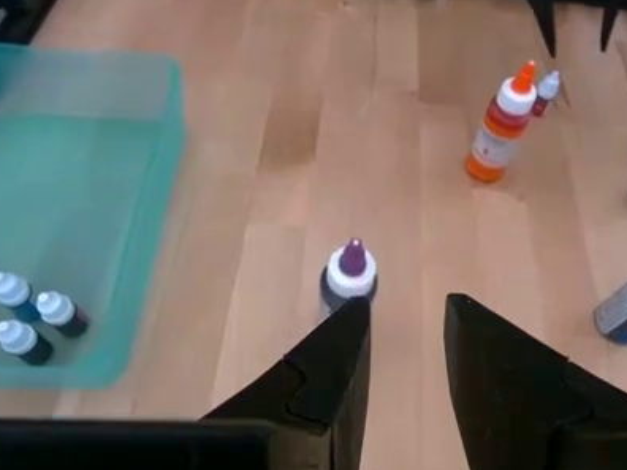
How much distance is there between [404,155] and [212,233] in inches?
7.14

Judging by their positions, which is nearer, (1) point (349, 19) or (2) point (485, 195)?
(2) point (485, 195)

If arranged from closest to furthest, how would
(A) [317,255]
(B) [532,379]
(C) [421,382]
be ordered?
(B) [532,379] → (C) [421,382] → (A) [317,255]

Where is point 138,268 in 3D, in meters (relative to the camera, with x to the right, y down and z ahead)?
(-0.117, 0.022, 0.357)

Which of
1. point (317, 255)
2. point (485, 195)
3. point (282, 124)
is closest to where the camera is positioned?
point (317, 255)

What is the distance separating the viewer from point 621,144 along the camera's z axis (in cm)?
47.3

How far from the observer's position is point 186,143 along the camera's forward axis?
458mm

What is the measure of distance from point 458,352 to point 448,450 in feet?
0.888

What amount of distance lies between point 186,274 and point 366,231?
0.142m

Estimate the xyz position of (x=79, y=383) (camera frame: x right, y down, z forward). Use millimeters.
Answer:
(-144, 92, 333)

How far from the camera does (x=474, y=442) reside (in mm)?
84

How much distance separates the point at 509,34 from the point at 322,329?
577 millimetres

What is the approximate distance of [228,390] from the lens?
34.5 cm

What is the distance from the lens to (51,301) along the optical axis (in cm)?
33.1

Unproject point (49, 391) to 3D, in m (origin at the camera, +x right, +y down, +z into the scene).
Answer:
(-0.167, 0.100, 0.344)

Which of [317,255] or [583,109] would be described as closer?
[317,255]

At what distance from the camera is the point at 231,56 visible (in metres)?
0.522

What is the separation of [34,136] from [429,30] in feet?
1.333

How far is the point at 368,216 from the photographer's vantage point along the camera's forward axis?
42.1 centimetres

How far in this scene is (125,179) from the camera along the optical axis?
0.434 metres

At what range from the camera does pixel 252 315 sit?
37.3cm

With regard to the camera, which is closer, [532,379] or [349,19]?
[532,379]

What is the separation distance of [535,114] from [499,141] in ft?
0.403
